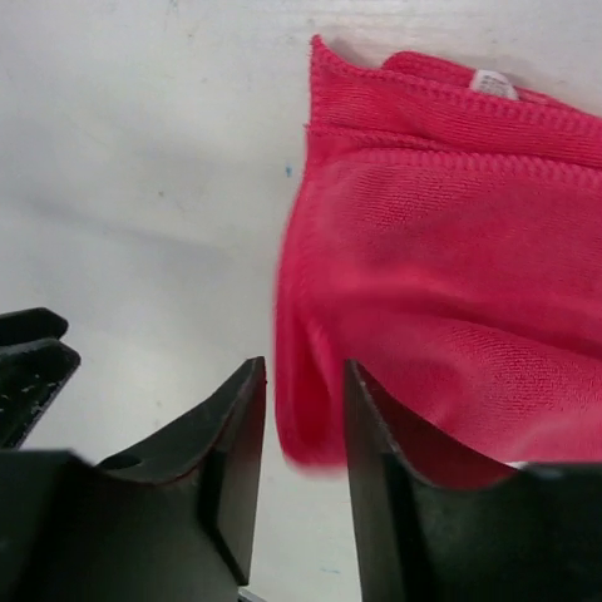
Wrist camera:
[request] Would a small move of the gripper to the camera's left take it farther from the white tag at x=491, y=82? Answer in JSON.
[reply] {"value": "yes"}
[request] Which way should the camera pan to bring the white tag at x=491, y=82 to the centre of the view, left or right? Answer in JSON.
[reply] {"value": "right"}
